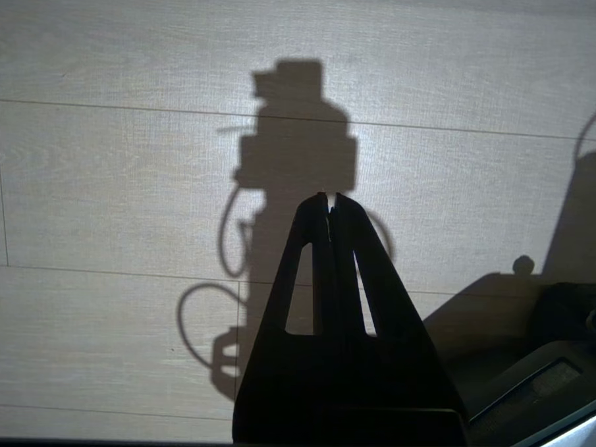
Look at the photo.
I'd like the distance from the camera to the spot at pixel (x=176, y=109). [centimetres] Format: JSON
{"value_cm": 48.0}

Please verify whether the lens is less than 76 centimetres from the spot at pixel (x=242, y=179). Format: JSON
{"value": true}

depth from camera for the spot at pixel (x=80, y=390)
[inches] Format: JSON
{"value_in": 22.2}

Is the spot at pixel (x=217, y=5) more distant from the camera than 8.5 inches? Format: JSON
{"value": true}

